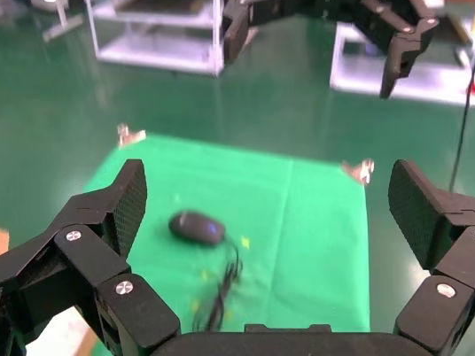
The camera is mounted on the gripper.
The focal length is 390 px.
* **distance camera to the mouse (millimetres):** 639
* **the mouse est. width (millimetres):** 48
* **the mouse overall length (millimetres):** 92
